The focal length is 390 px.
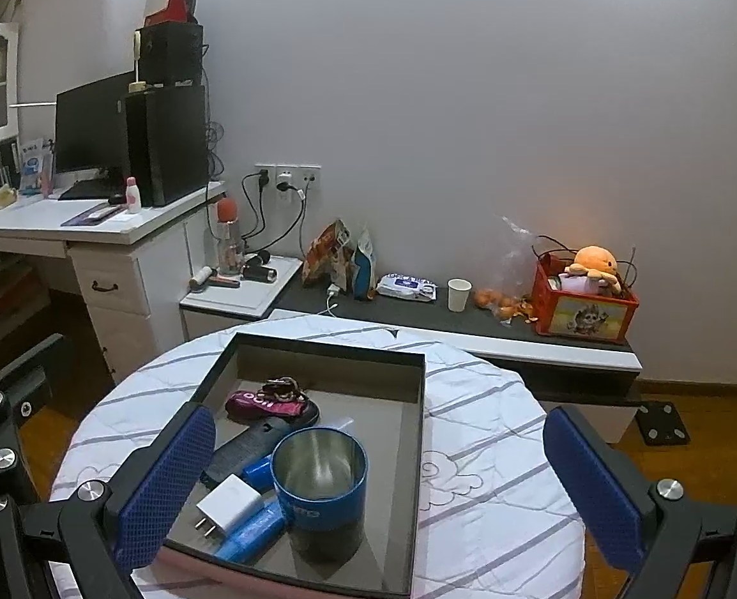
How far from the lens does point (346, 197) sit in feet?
4.316

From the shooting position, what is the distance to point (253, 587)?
242 mm

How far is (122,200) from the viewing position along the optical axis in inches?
44.59

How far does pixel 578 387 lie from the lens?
3.563 ft

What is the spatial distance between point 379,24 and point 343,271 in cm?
82.6

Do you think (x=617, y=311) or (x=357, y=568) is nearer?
(x=357, y=568)

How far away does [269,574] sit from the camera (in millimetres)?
226

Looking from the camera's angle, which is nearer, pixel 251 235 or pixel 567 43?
pixel 567 43

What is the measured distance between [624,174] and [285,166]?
3.845 ft

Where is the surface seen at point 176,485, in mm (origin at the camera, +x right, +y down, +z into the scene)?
(-49, 47, 84)

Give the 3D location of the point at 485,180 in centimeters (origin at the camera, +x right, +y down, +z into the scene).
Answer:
(37.4, -38.3, 119.1)

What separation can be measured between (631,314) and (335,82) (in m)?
1.214

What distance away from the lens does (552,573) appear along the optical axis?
261 millimetres

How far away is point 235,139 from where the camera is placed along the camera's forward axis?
1287 mm

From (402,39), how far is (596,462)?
127.2cm

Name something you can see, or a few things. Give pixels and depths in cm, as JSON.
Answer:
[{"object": "desk", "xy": [485, 503], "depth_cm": 33.7}]

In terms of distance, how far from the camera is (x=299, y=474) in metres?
0.267

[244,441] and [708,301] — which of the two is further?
[708,301]
